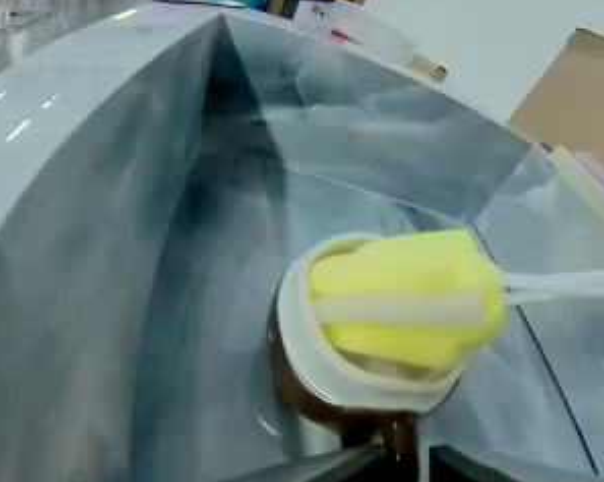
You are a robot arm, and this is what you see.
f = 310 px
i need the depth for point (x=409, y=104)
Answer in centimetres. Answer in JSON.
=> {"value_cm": 26.9}
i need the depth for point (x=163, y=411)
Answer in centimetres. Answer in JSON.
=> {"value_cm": 13.9}
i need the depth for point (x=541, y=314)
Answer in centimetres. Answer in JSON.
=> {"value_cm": 24.4}
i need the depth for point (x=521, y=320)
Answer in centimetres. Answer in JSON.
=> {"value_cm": 26.4}
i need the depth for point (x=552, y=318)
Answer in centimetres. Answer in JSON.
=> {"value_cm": 23.1}
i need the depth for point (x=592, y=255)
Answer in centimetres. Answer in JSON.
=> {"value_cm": 19.9}
